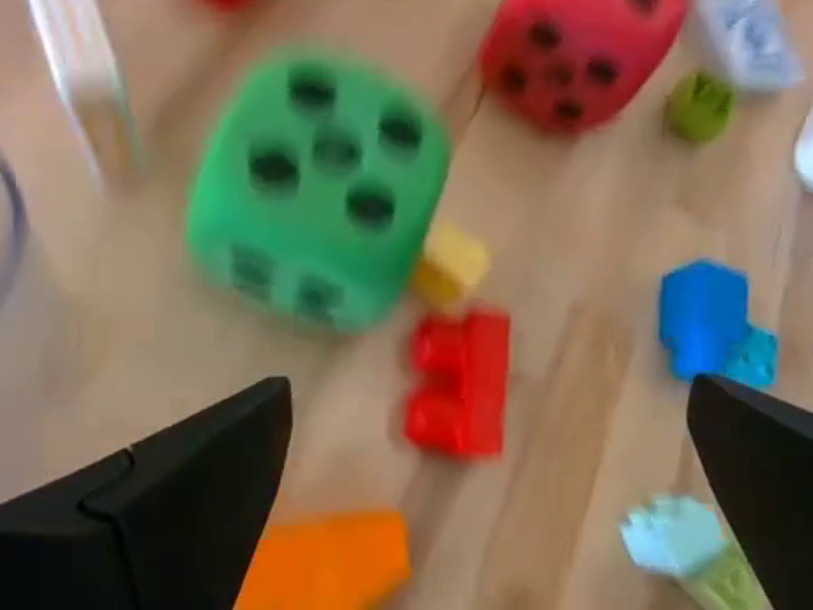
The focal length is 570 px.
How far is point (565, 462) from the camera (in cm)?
27.5
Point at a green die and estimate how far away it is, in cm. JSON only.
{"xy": [323, 171], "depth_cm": 18.9}
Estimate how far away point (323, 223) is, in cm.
18.3
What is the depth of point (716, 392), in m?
0.10
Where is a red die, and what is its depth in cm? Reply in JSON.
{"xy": [586, 29], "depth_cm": 25.9}
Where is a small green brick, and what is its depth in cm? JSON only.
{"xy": [699, 108], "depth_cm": 34.2}
